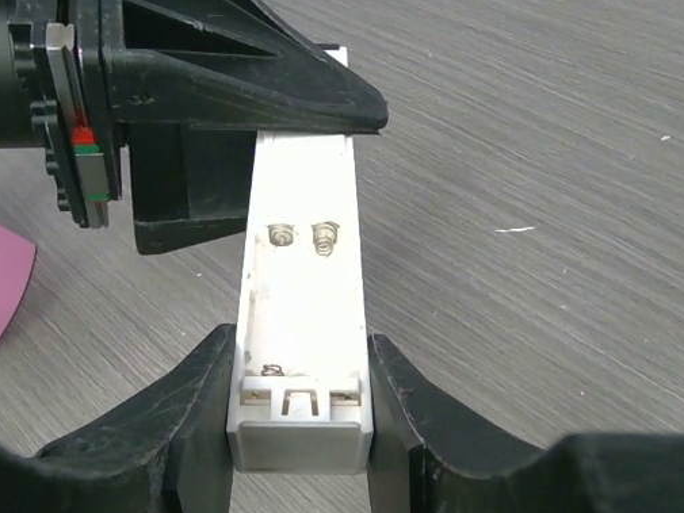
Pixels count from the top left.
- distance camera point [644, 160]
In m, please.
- Roughly 0.405 m.
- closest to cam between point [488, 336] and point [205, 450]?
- Point [205, 450].
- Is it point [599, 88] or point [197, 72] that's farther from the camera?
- Point [599, 88].
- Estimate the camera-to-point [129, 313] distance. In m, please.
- Roughly 0.413 m.
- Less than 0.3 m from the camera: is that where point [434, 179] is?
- No.
